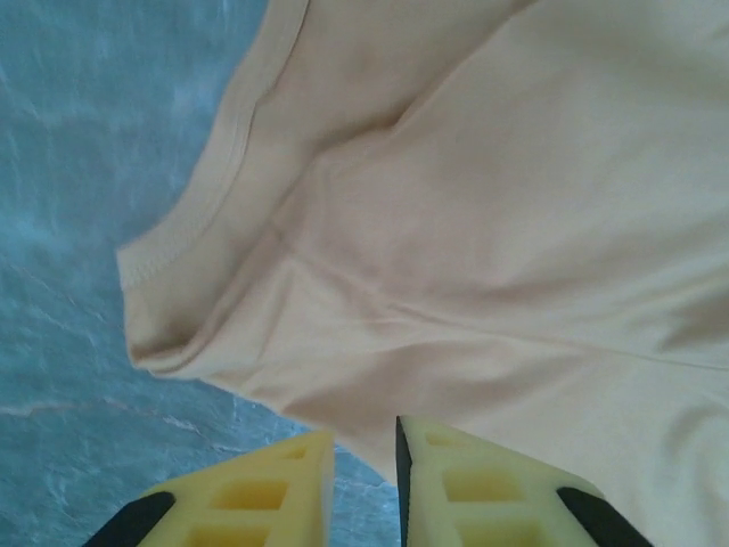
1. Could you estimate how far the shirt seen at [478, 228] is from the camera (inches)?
6.3 in
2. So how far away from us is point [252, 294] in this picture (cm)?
16.9 cm
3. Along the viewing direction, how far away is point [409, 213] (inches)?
6.3 in
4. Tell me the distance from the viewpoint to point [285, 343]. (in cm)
17.5 cm
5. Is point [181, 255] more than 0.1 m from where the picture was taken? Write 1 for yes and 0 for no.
1
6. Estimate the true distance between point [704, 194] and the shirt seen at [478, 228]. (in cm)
7.9 cm
